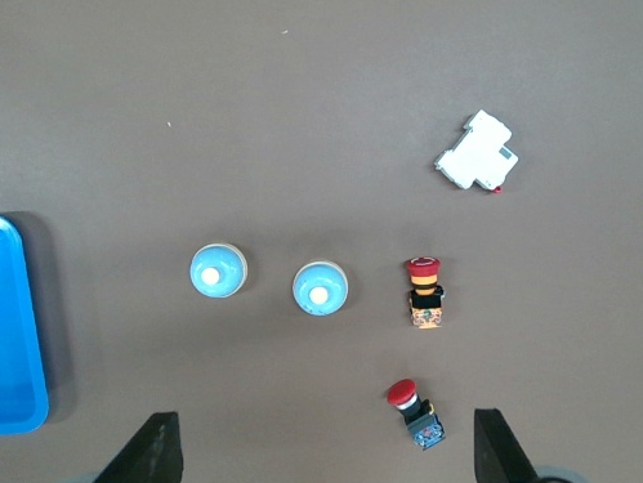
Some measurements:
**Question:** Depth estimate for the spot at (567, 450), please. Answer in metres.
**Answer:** It's roughly 0.594 m from the lens.

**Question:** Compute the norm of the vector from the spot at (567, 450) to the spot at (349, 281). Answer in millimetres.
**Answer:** The distance is about 344 mm.

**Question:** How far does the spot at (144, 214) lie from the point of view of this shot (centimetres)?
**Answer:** About 59.8 cm.

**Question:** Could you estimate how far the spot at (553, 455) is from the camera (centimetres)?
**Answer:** 59.7 cm from the camera.

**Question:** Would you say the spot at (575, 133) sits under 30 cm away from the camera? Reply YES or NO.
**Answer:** NO.

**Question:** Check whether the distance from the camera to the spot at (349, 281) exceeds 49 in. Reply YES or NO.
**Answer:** NO.

